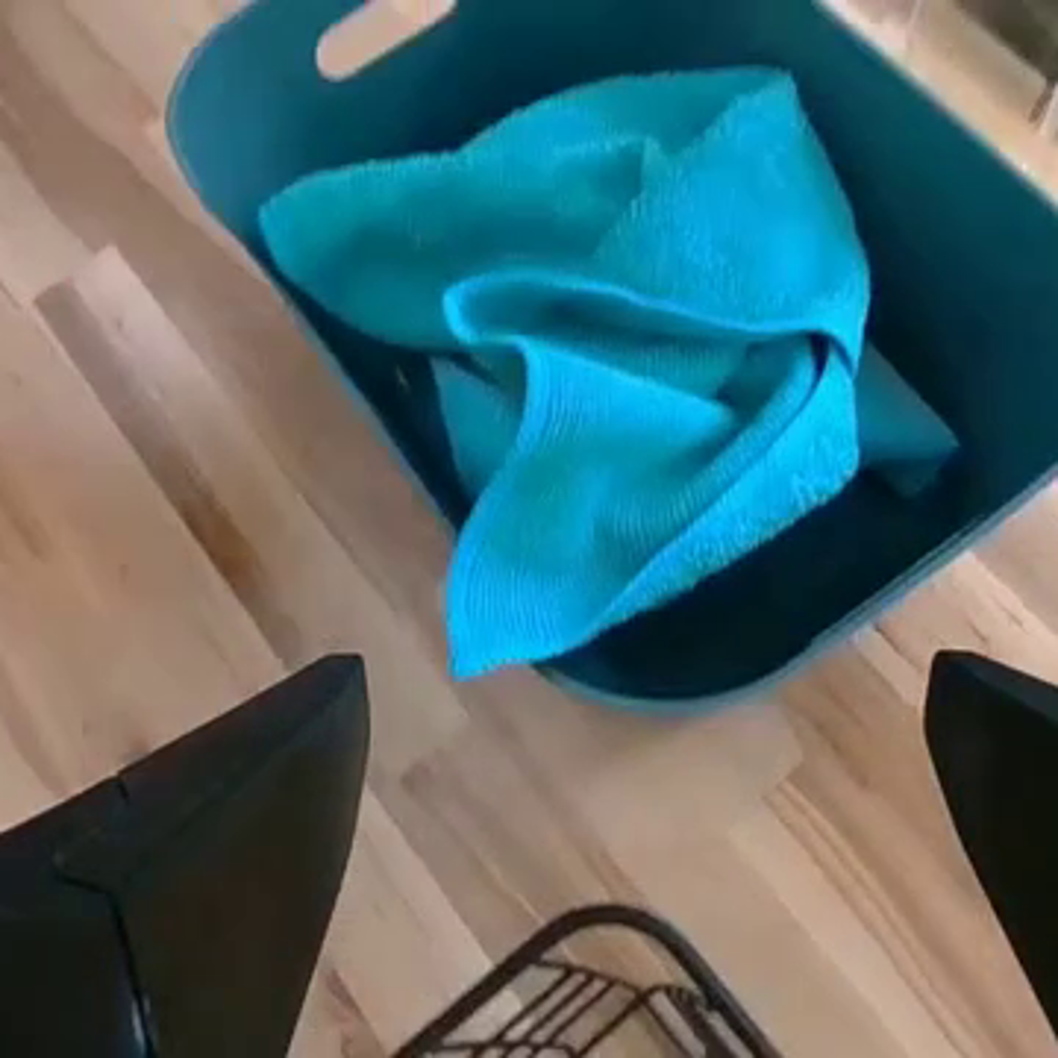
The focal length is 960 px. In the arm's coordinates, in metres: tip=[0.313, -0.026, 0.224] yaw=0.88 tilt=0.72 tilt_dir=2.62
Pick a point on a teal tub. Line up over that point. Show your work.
Teal tub: pixel (994, 295)
Where the gripper would land: (701, 820)
Gap right in the picture ≈ 0.094 m
Gap up in the picture ≈ 0.145 m
Picture right, in the arm's axes = (cos(yaw), sin(yaw)) = (cos(0.88), sin(0.88)) = (0.637, 0.771)
Picture up, in the arm's axes = (-sin(yaw), cos(yaw)) = (-0.771, 0.637)
Move = gap right * picture right + gap up * picture up = 0.094 * (0.637, 0.771) + 0.145 * (-0.771, 0.637) = (-0.052, 0.165) m
Target = tip + move = (0.313, -0.026) + (-0.052, 0.165) = (0.261, 0.139) m
Distance to move = sqrt((-0.052)^2 + 0.165^2) = 0.173 m
Lined up before moving (within 0.02 m)? 0.173 >= 0.02, so no
